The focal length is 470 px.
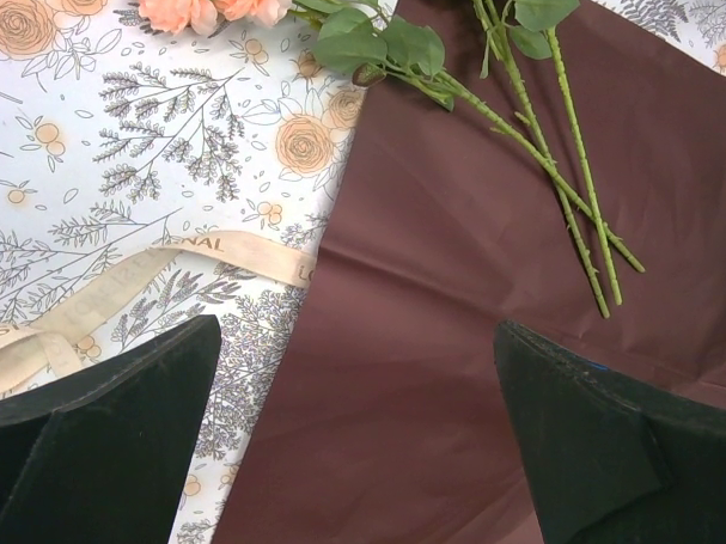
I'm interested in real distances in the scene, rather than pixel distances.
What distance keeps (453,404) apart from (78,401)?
12.34 inches

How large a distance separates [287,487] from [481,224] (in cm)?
23.8

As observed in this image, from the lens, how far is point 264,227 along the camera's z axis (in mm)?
317

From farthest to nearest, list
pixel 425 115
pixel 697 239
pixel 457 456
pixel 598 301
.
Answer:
pixel 697 239, pixel 598 301, pixel 457 456, pixel 425 115

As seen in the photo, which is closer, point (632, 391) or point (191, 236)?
point (632, 391)

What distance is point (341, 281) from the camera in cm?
32.7

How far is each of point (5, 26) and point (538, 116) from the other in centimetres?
36.2

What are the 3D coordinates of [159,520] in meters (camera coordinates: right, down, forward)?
(-0.047, 0.057, 0.107)

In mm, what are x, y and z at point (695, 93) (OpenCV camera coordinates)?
(290, -156, 407)

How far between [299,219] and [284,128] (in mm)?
62

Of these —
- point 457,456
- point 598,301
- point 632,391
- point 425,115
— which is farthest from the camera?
point 598,301

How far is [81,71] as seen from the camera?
0.927ft

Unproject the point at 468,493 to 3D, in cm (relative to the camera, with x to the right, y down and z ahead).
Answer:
(8.3, 17.4, 36.7)

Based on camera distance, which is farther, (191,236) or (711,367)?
(711,367)

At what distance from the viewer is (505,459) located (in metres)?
0.375

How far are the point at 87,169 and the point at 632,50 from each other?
0.424 meters

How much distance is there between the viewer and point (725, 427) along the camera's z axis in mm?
66

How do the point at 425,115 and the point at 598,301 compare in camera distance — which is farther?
the point at 598,301

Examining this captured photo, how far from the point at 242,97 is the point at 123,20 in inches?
3.26

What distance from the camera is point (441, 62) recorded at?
31.3 cm

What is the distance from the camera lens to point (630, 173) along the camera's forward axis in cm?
39.4

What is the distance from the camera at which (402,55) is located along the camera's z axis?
0.303 metres

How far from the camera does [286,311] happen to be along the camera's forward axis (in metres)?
0.325
